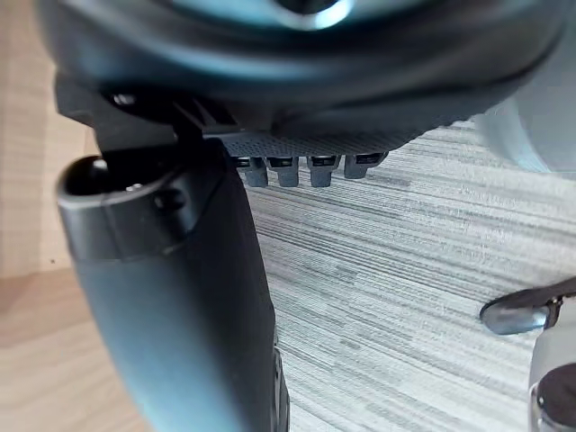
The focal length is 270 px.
> For my depth test, please say which of point (91, 176) and point (472, 146) is the farther object.
point (472, 146)
> Point (355, 396): how much farther than point (560, 251)? (Unit: centimeters) Just the number.
19
> How far does point (472, 146) sit from point (560, 251)? (Unit: centimeters) Just the number.
24
> What depth does the camera see point (174, 52) at? (Unit: centimeters) Just the number.
4
> What's the depth of point (236, 143) in this frame? (Unit: centimeters) Just the number.
6
